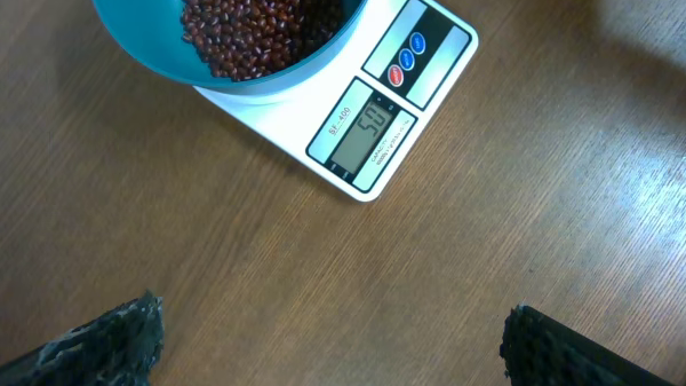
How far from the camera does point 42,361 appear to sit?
2.43 inches

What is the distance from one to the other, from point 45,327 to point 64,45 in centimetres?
23.8

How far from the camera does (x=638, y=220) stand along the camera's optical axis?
26.9cm

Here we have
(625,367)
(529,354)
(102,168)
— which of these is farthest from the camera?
(102,168)

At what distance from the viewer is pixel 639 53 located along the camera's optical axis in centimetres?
27.8

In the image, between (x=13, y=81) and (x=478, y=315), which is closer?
(x=478, y=315)

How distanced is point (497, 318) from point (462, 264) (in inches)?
1.84

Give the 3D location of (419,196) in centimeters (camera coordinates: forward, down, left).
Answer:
(28.3, 0.3, -5.8)

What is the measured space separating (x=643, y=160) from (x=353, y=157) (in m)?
0.213

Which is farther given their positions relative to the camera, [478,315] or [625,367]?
[478,315]

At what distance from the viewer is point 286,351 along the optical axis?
11.09 inches

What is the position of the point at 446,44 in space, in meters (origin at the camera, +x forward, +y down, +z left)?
(0.273, -0.109, -0.076)

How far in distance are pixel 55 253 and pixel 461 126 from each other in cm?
34.4

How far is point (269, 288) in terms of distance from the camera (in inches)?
11.26

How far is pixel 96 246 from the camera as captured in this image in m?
0.300

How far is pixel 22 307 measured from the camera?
0.301 metres

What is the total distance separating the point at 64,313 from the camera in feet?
0.976

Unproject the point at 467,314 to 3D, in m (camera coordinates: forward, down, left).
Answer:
(0.274, 0.089, -0.091)

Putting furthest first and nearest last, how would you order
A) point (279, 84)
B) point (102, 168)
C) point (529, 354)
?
point (102, 168), point (279, 84), point (529, 354)

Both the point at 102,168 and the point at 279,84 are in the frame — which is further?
the point at 102,168

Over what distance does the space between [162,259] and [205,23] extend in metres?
0.182

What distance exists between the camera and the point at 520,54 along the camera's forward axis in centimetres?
28.5

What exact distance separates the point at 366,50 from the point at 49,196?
286 mm
